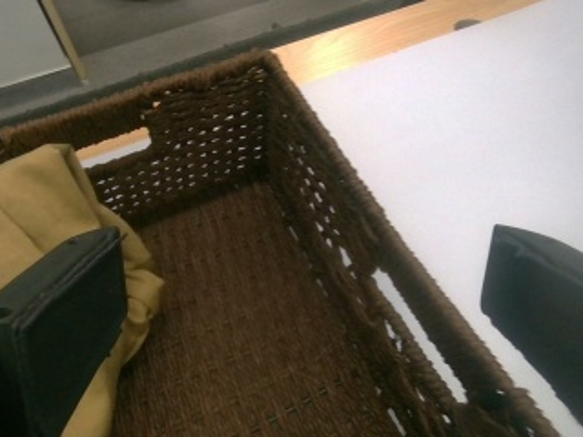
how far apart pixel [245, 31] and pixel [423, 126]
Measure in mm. 1300 mm.
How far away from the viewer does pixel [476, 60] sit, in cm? 45.8 cm.
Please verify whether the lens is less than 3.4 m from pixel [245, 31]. Yes.
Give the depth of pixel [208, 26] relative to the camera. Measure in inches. 59.3 in.
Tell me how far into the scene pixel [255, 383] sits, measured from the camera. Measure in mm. 256 mm.
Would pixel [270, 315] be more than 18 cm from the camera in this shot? Yes.
